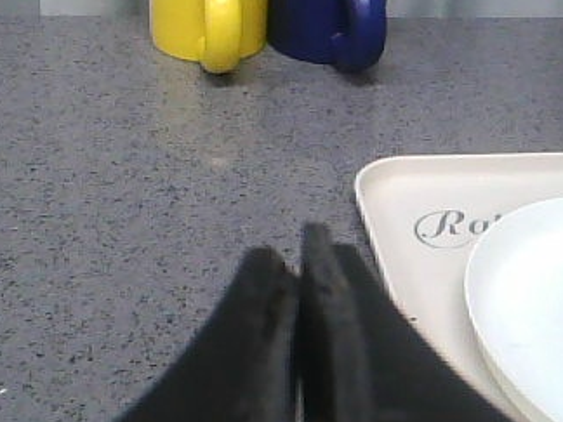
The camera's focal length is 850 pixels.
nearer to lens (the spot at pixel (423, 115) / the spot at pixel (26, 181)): spot at pixel (26, 181)
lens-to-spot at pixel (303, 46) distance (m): 0.612
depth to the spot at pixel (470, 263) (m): 0.394
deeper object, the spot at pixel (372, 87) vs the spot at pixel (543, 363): spot at pixel (372, 87)
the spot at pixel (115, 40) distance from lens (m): 0.633
